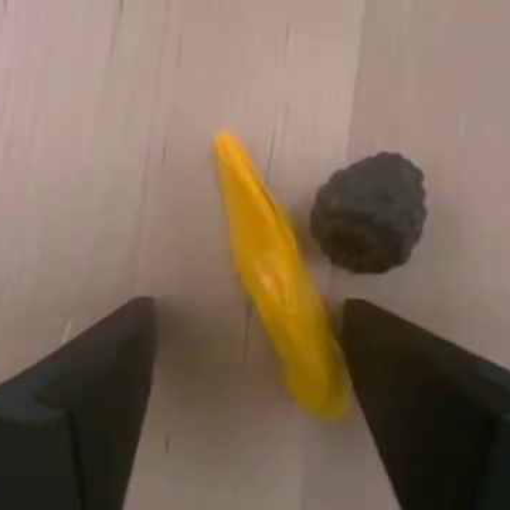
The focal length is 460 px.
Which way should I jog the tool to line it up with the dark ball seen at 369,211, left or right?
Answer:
right
